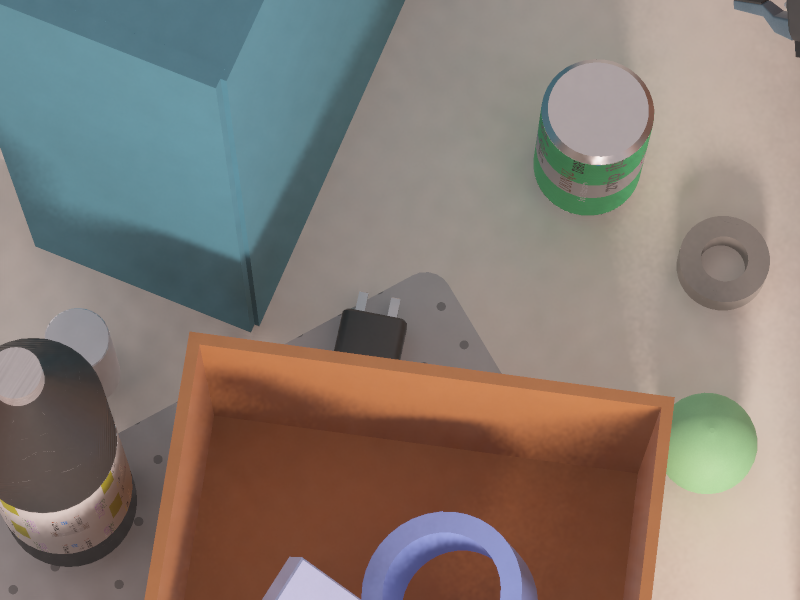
How far is the surface at <155, 245> from the ball at <710, 443>?
A) 0.4 m
B) 0.5 m
A)
What's the camera depth reading for the ball at <710, 443>?
A) 1.9 m
B) 8.6 m
C) 4.0 m
D) 18.5 m
A)
Estimate the camera's range to the charger at <371, 331>.
A) 1.2 m
B) 1.9 m
C) 5.0 m
D) 3.1 m
B)
What is the distance between the camera and the surface at <155, 245>?
A) 1.9 m
B) 0.9 m
A)
camera to the bottle at <60, 456> distance pls
A) 1.7 m
B) 3.6 m
A)
What's the depth to the can at <592, 137>?
A) 3.9 m
B) 2.7 m
C) 1.9 m
C)
So how far away from us is the surface at <118, 31> in this picture?
A) 1.5 m
B) 0.9 m
A)
Not the pixel distance, the real one: how far is the bottle at <60, 456> from the charger at <371, 331>, in m? A rough figure will do.
0.3 m
